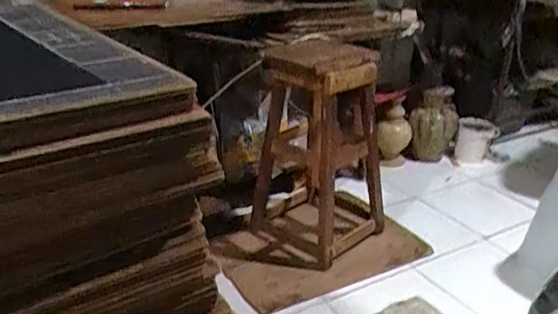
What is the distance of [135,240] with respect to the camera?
0.639 meters

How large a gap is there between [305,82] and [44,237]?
4.587ft

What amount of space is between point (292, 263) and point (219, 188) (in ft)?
1.284

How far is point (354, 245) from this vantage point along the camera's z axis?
1.929 metres

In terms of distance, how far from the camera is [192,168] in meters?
0.626

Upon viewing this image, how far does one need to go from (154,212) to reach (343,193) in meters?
1.642

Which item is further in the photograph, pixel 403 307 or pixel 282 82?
pixel 282 82

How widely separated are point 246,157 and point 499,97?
1.312 meters

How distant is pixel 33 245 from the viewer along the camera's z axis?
0.553 metres

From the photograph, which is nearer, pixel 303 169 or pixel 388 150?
pixel 303 169

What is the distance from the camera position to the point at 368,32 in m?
2.030

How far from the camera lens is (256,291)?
175.9 centimetres

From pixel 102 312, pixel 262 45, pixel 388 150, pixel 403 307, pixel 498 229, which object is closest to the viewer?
pixel 403 307

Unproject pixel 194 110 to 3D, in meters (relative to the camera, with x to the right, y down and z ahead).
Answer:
(-0.103, -0.056, 0.646)

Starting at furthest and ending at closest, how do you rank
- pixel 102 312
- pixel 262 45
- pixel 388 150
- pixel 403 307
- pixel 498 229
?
pixel 388 150, pixel 498 229, pixel 262 45, pixel 102 312, pixel 403 307

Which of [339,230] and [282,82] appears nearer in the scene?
[282,82]

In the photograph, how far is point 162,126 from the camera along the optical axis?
23.26 inches

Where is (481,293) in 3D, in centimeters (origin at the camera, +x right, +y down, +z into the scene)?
(69.9, 47.2, 183.1)

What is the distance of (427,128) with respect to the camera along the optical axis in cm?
257.0

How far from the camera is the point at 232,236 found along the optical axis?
2043mm

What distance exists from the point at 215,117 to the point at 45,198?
59.77 inches

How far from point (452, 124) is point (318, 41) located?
3.441ft

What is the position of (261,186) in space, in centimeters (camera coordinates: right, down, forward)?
(-6.9, 11.7, 210.8)
